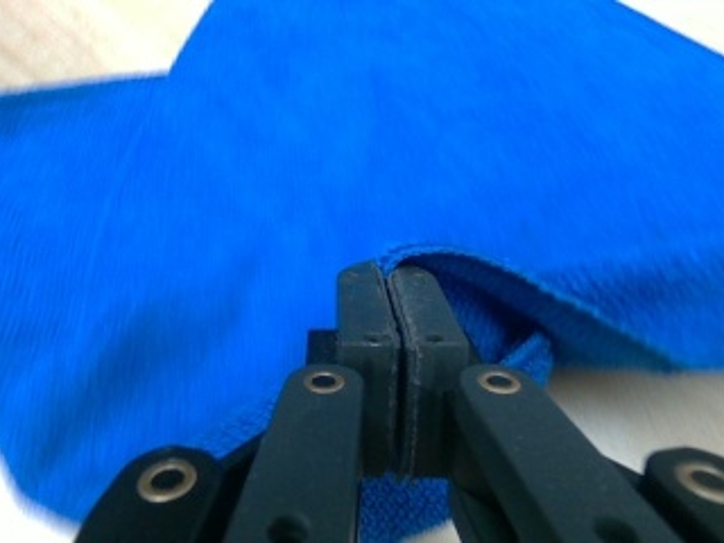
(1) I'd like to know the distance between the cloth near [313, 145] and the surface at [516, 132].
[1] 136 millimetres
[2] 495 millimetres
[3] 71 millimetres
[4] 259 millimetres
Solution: 3
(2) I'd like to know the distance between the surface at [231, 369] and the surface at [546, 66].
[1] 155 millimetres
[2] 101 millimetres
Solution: 1
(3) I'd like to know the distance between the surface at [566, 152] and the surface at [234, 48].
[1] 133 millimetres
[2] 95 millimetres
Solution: 1
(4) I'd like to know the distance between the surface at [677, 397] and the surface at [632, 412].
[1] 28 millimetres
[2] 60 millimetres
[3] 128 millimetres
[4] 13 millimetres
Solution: 4
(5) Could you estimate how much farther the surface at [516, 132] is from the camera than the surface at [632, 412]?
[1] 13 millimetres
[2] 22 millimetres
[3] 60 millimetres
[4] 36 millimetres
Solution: 4
